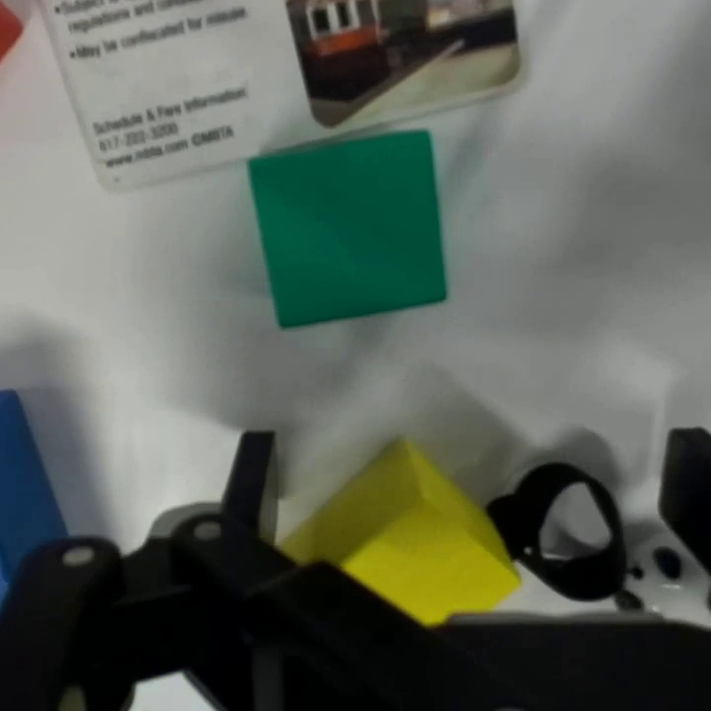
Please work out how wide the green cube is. ~2.9 centimetres
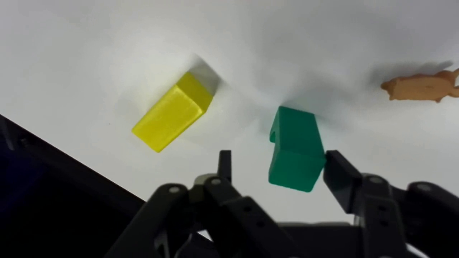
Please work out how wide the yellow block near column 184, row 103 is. ~2.8 centimetres
